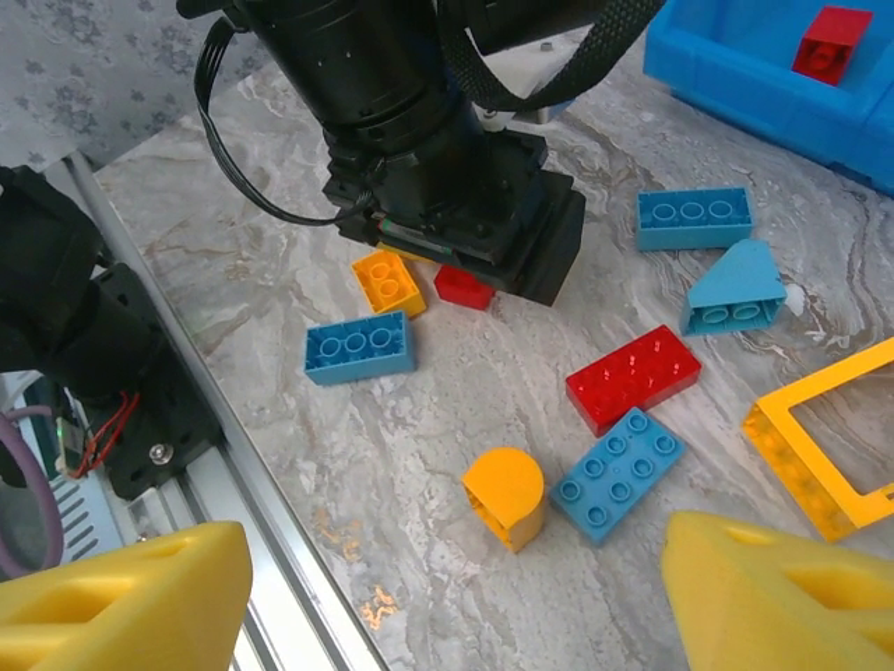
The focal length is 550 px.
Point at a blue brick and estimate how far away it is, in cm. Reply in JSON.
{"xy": [615, 474], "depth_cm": 26.1}
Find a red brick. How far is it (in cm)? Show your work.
Location: (632, 379)
Endpoints: (577, 409), (687, 349)
Span in the image = sqrt((687 - 577)**2 + (409 - 349)**2) = 125 px
Real span ~ 6.6 cm
Distance = focal length * real span / span in the image = 550 * 6.6 / 125 = 29.0 cm
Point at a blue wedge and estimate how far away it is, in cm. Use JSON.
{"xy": [734, 290], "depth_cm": 28.3}
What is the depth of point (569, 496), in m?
0.259
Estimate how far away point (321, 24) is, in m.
0.154
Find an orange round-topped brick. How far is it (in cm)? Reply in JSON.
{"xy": [503, 495], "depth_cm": 23.7}
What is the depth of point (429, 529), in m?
0.284
